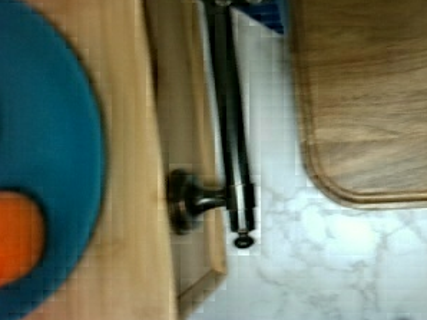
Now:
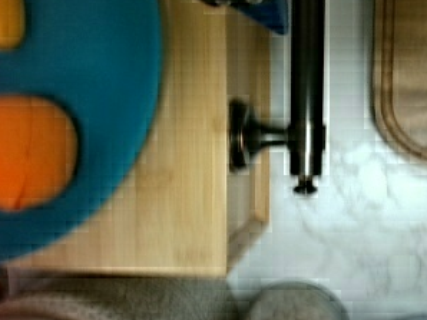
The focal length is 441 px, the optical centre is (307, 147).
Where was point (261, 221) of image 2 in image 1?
[217, 273]
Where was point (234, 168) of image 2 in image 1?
[180, 230]
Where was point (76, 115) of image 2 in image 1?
[41, 203]
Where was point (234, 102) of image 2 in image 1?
[175, 172]
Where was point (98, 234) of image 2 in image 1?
[66, 301]
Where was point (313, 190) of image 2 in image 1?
[251, 242]
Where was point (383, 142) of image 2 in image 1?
[316, 190]
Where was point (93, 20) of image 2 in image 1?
[50, 126]
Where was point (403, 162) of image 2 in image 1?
[335, 205]
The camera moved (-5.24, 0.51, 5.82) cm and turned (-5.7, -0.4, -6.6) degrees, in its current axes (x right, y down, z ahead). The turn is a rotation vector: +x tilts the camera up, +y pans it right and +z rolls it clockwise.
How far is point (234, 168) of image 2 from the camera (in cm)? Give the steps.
In image 1: (180, 230)
Lens distortion: small
Corrected for the turn = (180, 230) rotated by (5.7, 0.4, 6.6) degrees = (179, 171)
Disparity in x = 179 - 234 = -55 px
Pixels from centre = 179 - 307 = -128 px
Depth = (focal length * move right - pixels from centre * move ahead) / disparity = (441 * (-5.24) - (-128) * 5.82) / (-55) = (-2310.84 - (-744.96)) / (-55) = -1565.88 / (-55) = 28.5 cm
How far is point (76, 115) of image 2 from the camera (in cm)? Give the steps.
In image 1: (41, 203)
Lens distortion: small
Corrected for the turn = (41, 203) rotated by (5.7, 0.4, 6.6) degrees = (44, 128)
Disparity in x = 44 - 76 = -32 px
Pixels from centre = 44 - 307 = -263 px
Depth = (focal length * move right - pixels from centre * move ahead) / disparity = (441 * (-5.24) - (-263) * 5.82) / (-32) = (-2310.84 - (-1530.66)) / (-32) = -780.18 / (-32) = 24.4 cm
